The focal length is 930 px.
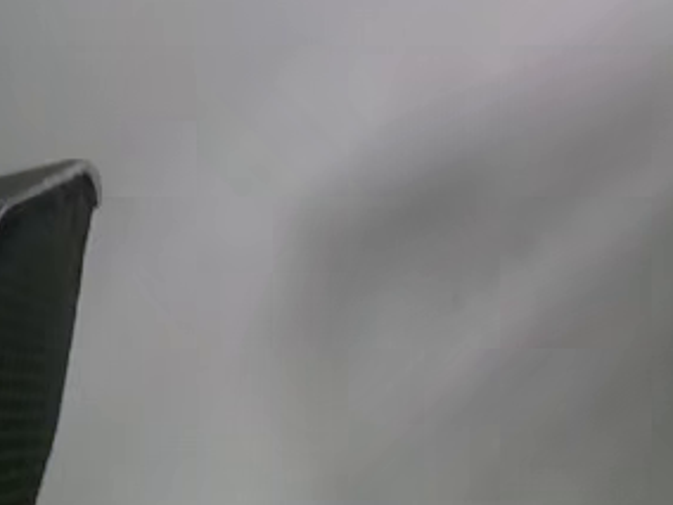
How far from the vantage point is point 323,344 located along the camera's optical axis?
0.154 metres

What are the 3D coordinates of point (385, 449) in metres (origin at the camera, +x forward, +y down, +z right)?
(0.144, 0.030, 0.007)

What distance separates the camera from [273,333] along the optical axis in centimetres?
15.7

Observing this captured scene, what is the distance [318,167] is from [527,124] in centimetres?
3.8

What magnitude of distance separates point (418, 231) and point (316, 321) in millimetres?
23

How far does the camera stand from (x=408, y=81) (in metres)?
0.165

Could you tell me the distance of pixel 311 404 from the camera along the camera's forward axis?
15.1 cm

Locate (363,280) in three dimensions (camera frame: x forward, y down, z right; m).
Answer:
(0.155, 0.004, 0.004)

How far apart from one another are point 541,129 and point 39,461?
0.098 m

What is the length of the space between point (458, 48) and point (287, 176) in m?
0.038

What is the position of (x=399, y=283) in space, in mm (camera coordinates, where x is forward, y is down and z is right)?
(153, 5, 10)

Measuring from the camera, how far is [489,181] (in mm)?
152

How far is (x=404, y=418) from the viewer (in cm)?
14.5

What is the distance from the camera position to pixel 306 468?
14.8cm

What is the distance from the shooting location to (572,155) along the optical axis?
5.75 inches

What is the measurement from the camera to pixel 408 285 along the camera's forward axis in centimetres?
15.2
